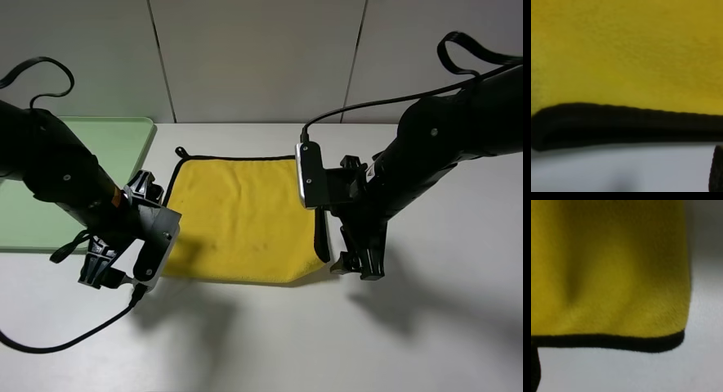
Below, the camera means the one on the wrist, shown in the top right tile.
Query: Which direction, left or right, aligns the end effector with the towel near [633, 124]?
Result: right
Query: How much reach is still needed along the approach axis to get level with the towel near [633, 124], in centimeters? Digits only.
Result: 2.7
